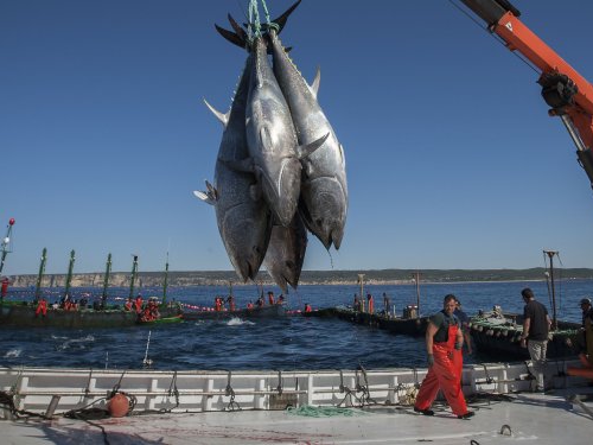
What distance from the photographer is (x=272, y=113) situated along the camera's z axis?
319cm

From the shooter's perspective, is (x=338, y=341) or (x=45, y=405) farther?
(x=338, y=341)

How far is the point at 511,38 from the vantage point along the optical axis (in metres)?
7.18

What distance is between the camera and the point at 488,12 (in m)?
6.83

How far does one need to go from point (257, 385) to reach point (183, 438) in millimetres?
1942

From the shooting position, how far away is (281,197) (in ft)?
9.38

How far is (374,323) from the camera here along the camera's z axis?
34751 mm

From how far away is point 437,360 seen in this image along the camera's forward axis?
6411 millimetres

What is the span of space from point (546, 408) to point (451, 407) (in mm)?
1517

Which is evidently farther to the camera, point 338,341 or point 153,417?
point 338,341

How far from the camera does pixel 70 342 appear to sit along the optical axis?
27232mm

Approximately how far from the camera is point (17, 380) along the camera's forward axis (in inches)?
253

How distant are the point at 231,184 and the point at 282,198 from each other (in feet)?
1.75

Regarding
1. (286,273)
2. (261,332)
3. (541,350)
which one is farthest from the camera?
(261,332)

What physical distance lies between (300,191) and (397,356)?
2050cm

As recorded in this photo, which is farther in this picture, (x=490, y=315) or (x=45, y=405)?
(x=490, y=315)

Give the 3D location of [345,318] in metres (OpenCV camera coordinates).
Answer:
(4.38, 8.53, 41.31)

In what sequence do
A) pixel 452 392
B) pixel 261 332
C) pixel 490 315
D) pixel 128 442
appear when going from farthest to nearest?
1. pixel 261 332
2. pixel 490 315
3. pixel 452 392
4. pixel 128 442

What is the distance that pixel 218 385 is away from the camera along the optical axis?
7137 mm

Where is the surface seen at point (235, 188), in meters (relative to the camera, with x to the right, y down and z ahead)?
(-0.42, -0.24, 3.21)

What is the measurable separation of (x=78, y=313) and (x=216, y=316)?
39.8 ft

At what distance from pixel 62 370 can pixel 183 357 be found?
15907 millimetres

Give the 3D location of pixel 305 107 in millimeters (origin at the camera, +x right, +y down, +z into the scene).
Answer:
(70, -890, 3609)
